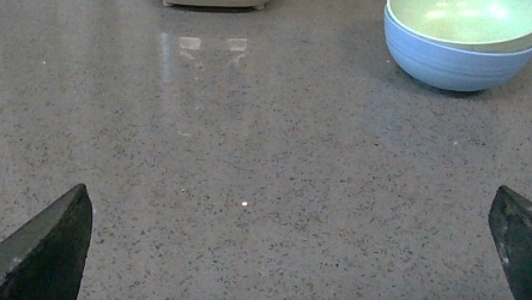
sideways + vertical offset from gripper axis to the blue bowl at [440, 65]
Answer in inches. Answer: 6.0 inches right / 3.9 inches down
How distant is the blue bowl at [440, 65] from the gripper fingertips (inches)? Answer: ~12.8 inches
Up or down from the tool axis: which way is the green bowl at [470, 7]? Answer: down
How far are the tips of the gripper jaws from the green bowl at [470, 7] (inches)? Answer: ~17.1 inches
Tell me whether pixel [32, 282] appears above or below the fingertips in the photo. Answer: below
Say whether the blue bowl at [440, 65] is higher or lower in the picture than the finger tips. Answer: higher
